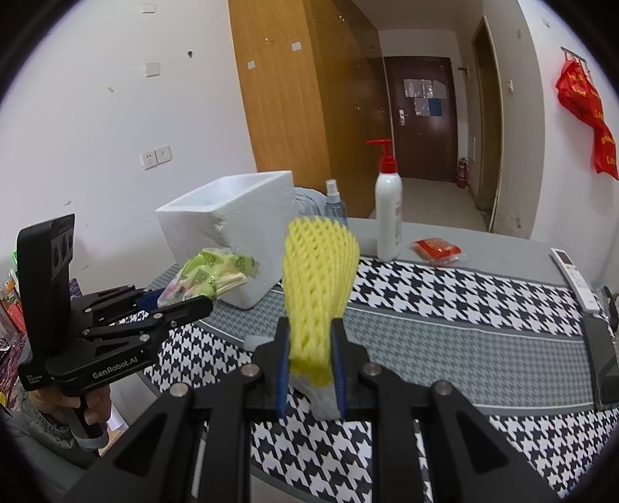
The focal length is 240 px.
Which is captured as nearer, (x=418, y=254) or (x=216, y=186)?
(x=418, y=254)

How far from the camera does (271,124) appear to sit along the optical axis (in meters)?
1.390

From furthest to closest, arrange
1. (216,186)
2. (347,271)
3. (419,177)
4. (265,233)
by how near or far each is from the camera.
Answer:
(419,177), (216,186), (265,233), (347,271)

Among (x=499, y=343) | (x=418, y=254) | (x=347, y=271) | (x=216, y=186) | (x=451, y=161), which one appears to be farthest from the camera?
(x=451, y=161)

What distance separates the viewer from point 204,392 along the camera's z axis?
0.069m

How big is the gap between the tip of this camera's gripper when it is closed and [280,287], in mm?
253

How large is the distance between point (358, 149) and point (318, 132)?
655 millimetres

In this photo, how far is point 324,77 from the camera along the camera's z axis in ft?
3.743

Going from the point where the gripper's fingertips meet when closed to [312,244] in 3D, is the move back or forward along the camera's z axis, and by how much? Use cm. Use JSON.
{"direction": "forward", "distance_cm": 1.9}

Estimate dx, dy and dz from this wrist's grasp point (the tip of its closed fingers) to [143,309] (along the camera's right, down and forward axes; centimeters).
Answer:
(-14.7, 0.4, 3.8)

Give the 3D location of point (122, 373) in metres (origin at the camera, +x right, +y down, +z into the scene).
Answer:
(-0.112, 0.066, 0.097)

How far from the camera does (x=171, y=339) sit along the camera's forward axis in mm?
306

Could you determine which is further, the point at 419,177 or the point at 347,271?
the point at 419,177

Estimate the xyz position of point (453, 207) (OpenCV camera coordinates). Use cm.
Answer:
(165.7, -64.0, 232.0)

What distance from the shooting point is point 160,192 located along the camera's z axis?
3.371 feet

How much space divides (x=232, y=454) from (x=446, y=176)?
4013 millimetres

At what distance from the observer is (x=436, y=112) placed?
103.03 inches

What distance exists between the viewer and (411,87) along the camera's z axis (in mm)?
2562

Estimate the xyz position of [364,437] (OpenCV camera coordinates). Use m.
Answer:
(0.050, 0.158, 0.169)

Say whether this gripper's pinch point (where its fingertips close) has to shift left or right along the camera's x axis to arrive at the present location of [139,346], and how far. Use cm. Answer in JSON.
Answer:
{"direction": "left", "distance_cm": 10.2}

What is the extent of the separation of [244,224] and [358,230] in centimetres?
28.0

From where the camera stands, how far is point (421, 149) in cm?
307.8

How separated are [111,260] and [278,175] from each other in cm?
103.0

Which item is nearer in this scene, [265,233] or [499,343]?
[499,343]

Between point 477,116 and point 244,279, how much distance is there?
10.247 feet

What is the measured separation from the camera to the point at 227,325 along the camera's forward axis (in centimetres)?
32.2

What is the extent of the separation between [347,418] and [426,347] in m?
0.217
